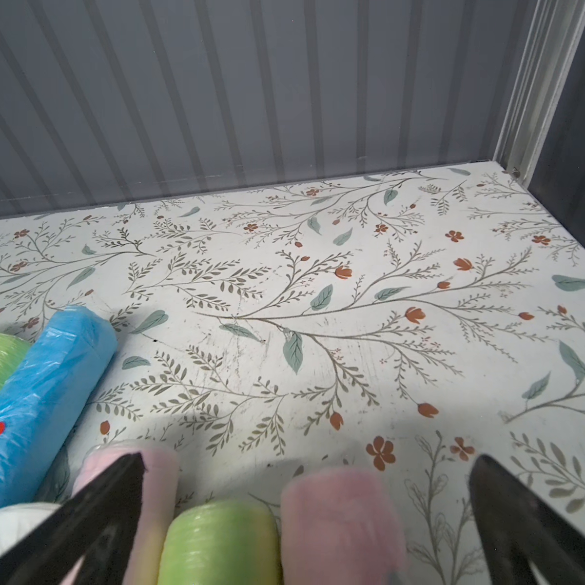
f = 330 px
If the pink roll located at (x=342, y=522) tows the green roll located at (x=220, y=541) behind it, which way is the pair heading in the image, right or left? right
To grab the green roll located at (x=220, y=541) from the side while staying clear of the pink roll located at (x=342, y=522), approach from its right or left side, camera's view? left
